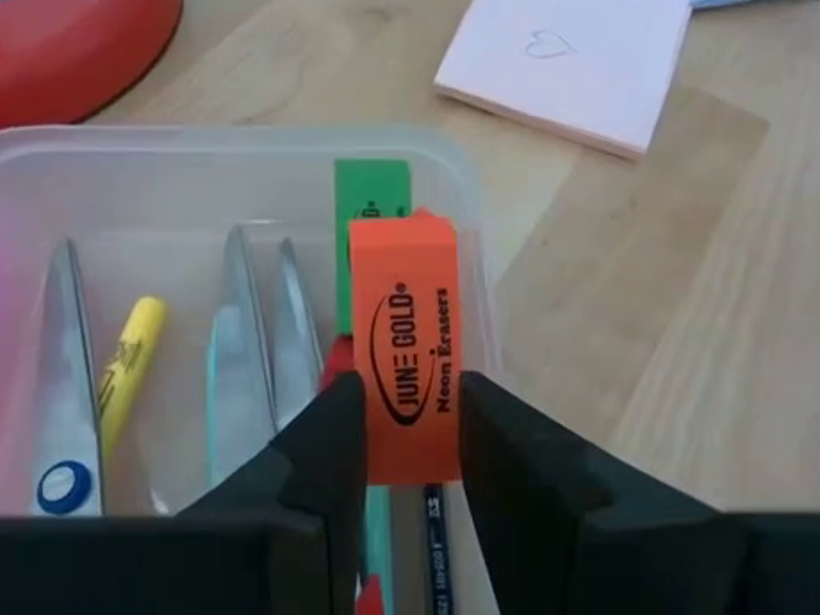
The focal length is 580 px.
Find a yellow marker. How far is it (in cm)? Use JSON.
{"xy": [125, 373], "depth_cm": 14.4}
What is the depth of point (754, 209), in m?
0.185
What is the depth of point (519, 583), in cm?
7.5
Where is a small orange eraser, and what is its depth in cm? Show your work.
Location: (401, 248)
Opposite edges: (402, 219), (412, 482)
Span in pixels = √((412 − 402)² + (482 − 219)²) = 263 px
Physical span ≈ 4.8 cm
Distance from the camera = focal length × physical span / span in pixels = 580 × 4.8 / 263 = 10.6 cm
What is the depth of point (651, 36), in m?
0.205
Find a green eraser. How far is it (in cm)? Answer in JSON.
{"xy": [369, 180], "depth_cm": 15.0}
